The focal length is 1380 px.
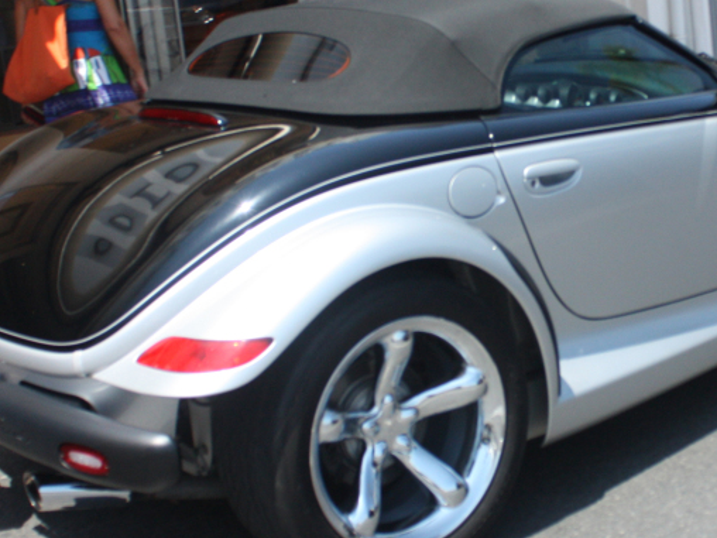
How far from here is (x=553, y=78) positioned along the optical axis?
13.0 feet

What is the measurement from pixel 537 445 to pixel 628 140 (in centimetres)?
91

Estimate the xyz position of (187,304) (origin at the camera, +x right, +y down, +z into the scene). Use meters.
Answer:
(-0.38, 0.08, 3.18)

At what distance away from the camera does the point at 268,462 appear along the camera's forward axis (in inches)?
124

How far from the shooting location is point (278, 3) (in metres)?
9.45

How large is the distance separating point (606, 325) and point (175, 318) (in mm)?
1266

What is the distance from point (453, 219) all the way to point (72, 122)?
1497 millimetres

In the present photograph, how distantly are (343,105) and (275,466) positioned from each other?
1041 millimetres

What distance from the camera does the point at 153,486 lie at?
311 cm

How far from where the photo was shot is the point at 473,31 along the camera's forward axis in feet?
12.7

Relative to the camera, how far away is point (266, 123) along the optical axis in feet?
12.3

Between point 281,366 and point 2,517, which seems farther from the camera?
point 2,517

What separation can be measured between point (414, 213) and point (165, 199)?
23.6 inches

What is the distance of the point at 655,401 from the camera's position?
4509mm

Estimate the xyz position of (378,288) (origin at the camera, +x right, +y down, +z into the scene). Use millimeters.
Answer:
(51, 47, 3303)

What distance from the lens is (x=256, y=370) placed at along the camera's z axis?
3.09m

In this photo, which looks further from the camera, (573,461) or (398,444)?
(573,461)

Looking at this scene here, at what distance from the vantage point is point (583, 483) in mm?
3958

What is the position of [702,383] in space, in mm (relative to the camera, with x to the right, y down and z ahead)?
(1178, 395, 4635)

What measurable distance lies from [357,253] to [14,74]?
4.09 metres

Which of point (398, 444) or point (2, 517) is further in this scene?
point (2, 517)
